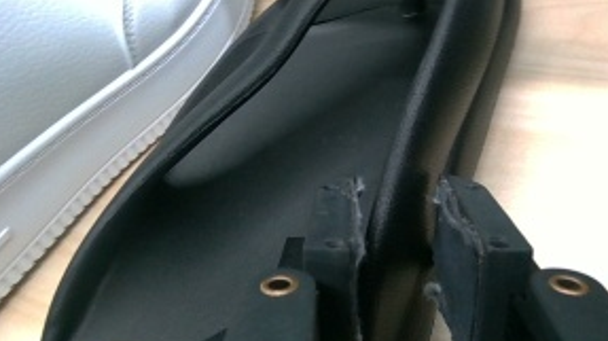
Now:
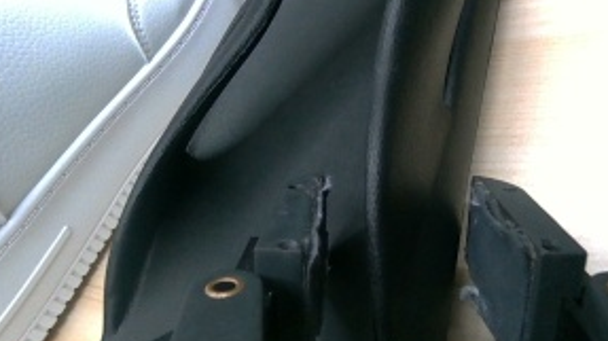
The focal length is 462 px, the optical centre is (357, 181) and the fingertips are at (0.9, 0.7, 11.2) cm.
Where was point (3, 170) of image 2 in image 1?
out of view
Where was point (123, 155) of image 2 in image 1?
[86, 161]
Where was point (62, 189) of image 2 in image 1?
[11, 188]
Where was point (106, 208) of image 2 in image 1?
[55, 214]
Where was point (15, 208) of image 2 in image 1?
out of view
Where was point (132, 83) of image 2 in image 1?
[111, 87]
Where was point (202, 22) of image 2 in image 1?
[195, 36]
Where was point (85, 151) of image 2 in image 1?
[46, 151]
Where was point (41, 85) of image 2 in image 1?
[13, 74]
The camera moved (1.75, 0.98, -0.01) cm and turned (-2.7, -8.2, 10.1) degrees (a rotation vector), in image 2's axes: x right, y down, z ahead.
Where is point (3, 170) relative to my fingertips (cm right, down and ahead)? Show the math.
In image 1: out of view, so can't triangulate
Depth by eye ≈ 15.3 cm
Right of the camera ≈ -11.9 cm
Down from the camera ≈ -0.4 cm
From the fingertips = (right, down, depth) - fingertips = (-11.9, -0.4, 15.3) - (0.9, 0.7, 11.2) = (-12.8, -1.1, 4.1) cm
Between the fingers? no
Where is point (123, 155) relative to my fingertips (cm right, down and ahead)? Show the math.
In image 1: (86, 161)
Lens distortion: small
Without the rotation = (86, 161) rotated by (2.7, 8.2, -10.1) degrees = (167, 180)
Disparity in x = 167 - 123 = 44 px
Pixels from centre = 167 - 357 = -190 px
Depth = (focal length · move right - pixels from centre · move ahead) / disparity = (462 · 1.75 - (-190) · (-0.01)) / 44 = (808.5 - 1.9) / 44 = 806.6 / 44 = 18.3 cm
Right of the camera = (x - centre x) · depth / focal length = (123 - 357) · 18.3 / 462 = -9.3 cm
Down from the camera = (y - centre y) · depth / focal length = (155 - 181) · 18.3 / 462 = -1.0 cm
From the fingertips = (right, down, depth) - fingertips = (-9.3, -1.0, 18.3) - (0.9, 0.7, 11.2) = (-10.2, -1.7, 7.1) cm
Between the fingers? no
